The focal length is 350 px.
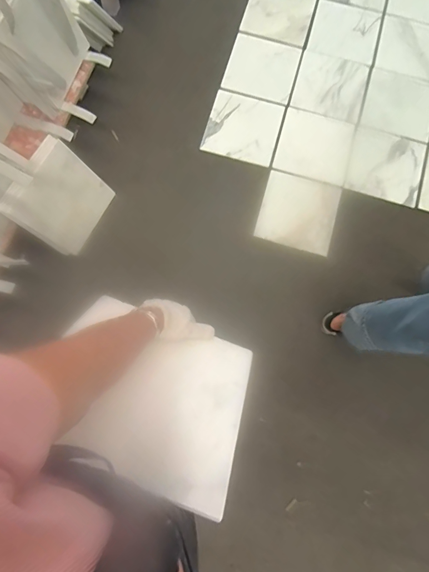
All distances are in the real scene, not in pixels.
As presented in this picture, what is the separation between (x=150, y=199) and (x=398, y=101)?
1.129 metres

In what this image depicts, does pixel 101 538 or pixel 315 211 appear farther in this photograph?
pixel 315 211

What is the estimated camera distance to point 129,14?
1448mm

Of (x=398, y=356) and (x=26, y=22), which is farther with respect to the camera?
(x=398, y=356)

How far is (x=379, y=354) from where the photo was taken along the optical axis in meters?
1.625

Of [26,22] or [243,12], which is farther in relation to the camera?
[243,12]

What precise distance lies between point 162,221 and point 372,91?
3.425 feet

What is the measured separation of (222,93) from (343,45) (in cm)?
57.3

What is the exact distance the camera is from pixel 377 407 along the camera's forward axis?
1.597 m

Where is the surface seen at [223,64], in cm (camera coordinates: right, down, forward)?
(3.8, -92.4, 144.4)

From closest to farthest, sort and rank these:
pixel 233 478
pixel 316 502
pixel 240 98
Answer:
1. pixel 240 98
2. pixel 316 502
3. pixel 233 478

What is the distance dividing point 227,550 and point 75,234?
162.4 cm

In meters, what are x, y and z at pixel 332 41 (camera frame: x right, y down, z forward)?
(0.506, -1.047, 1.483)

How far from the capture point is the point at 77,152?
4.721 ft

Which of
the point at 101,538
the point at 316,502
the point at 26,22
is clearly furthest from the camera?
the point at 316,502

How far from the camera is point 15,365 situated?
24.7cm

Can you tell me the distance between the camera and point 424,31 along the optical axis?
1.532m

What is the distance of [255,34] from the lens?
1482mm

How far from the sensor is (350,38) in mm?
1488

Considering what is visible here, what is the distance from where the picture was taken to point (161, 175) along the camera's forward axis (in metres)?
1.464

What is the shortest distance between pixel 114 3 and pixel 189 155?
0.693 metres

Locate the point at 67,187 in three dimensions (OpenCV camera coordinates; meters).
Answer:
(-0.505, -0.337, 1.190)

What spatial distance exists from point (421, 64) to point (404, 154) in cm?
44.7
